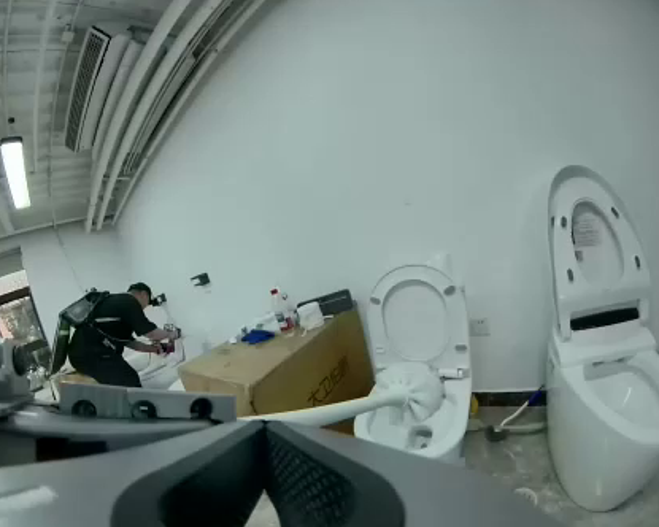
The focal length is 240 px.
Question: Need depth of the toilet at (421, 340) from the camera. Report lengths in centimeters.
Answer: 85 cm

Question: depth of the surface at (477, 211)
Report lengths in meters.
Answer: 0.97 m

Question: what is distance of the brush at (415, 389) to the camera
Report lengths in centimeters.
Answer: 24 cm

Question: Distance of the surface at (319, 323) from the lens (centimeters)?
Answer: 105 cm

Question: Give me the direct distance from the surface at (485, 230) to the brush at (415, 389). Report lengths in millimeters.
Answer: 948 mm

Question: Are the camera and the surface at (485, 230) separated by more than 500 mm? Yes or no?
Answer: yes

